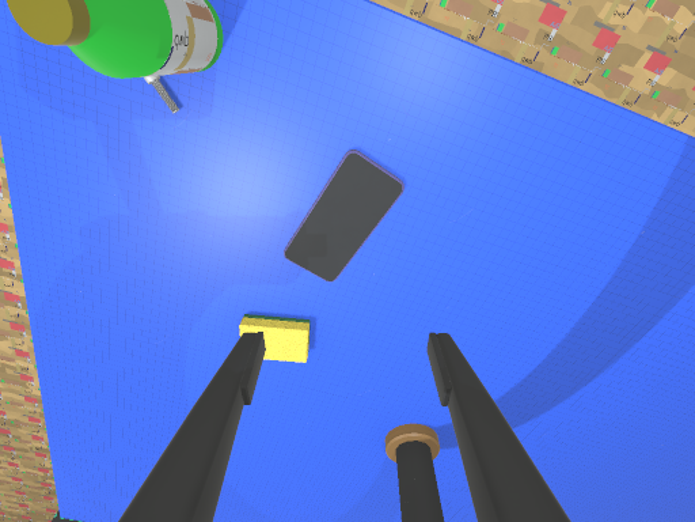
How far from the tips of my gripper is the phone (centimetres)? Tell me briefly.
About 27.5 cm.
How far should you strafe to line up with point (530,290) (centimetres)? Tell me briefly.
Close to 22.9 cm to the right.
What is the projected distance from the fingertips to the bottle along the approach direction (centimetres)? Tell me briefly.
Roughly 14.7 cm.
